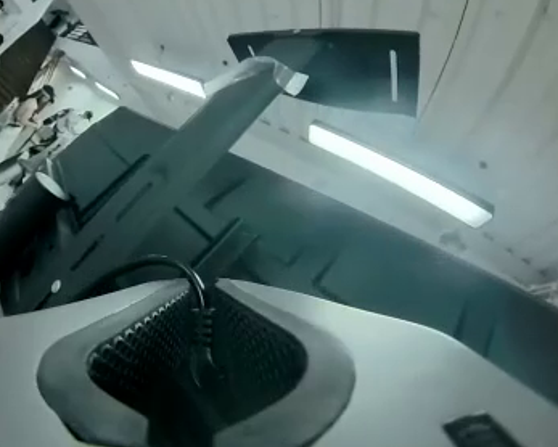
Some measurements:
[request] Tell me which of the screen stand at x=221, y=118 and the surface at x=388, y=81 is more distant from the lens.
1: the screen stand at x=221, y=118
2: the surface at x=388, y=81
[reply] 2
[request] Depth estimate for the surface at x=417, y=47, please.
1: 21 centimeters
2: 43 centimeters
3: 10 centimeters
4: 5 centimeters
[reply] 1
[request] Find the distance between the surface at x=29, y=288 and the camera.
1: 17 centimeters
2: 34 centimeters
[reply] 1
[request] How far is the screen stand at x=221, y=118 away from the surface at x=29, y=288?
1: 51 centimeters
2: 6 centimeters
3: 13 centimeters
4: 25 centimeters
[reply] 4
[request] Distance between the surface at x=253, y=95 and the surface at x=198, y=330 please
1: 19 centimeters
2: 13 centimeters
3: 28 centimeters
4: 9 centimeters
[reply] 1
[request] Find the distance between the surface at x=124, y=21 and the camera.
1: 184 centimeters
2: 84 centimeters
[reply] 1
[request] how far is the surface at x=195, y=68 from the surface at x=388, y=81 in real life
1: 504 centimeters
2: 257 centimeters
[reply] 2
